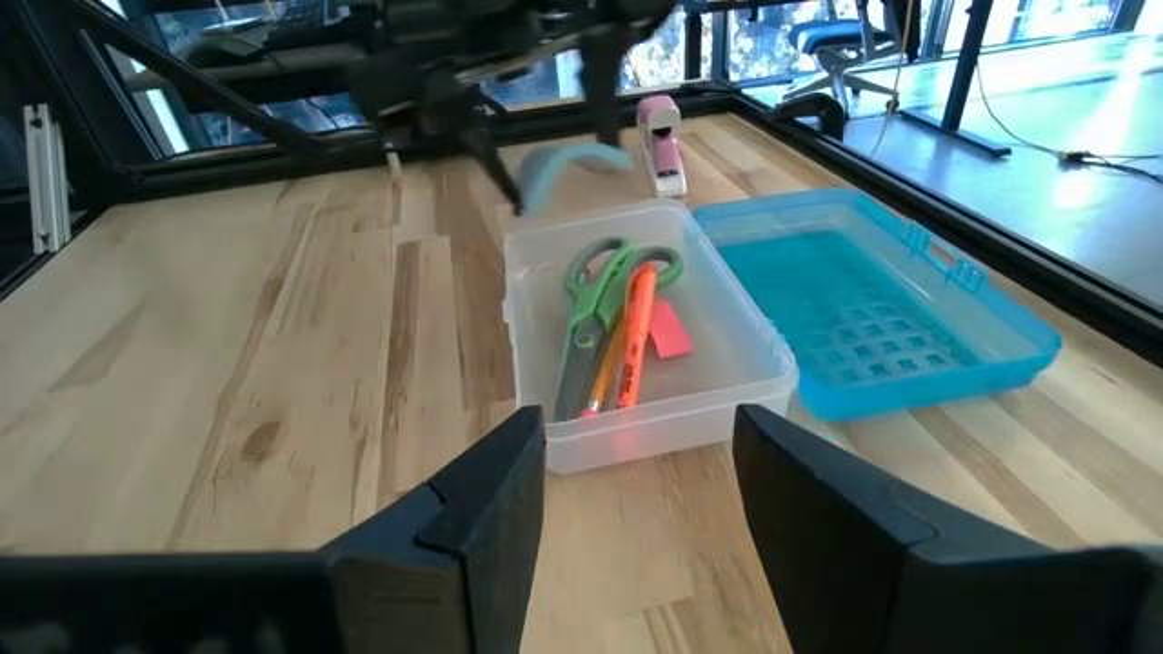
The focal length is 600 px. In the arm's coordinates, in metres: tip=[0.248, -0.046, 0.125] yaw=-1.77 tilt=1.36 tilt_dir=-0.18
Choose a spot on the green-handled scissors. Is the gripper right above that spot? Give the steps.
Green-handled scissors: pixel (600, 293)
Where the gripper would land: below the image
Offset right in the image ≈ -0.013 m
Offset up in the image ≈ 0.243 m
Image right, in the arm's axes = (cos(yaw), sin(yaw)) = (cos(-1.77), sin(-1.77)) = (-0.198, -0.980)
Image up, in the arm's axes = (-sin(yaw), cos(yaw)) = (0.980, -0.198)
Move = offset right × image right + offset up × image up = -0.013 × (-0.198, -0.980) + 0.243 × (0.980, -0.198) = (0.241, -0.035) m
Target = tip + move = (0.248, -0.046) + (0.241, -0.035) = (0.489, -0.081) m
Distance to move = √(0.241² + (-0.035)²) = 0.244 m
Lined up (within 0.02 m)? 0.244 ≥ 0.02, so no
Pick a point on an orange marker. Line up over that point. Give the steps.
Orange marker: pixel (644, 280)
Where the gripper would land: below the image
Offset right in the image ≈ 0.014 m
Offset up in the image ≈ 0.244 m
Image right, in the arm's axes = (cos(yaw), sin(yaw)) = (cos(-1.77), sin(-1.77)) = (-0.198, -0.980)
Image up, in the arm's axes = (-sin(yaw), cos(yaw)) = (0.980, -0.198)
Move = offset right × image right + offset up × image up = 0.014 × (-0.198, -0.980) + 0.244 × (0.980, -0.198) = (0.236, -0.062) m
Target = tip + move = (0.248, -0.046) + (0.236, -0.062) = (0.484, -0.108) m
Distance to move = √(0.236² + (-0.062)²) = 0.244 m
Lined up to begin with (within 0.02 m)? 0.244 ≥ 0.02, so no
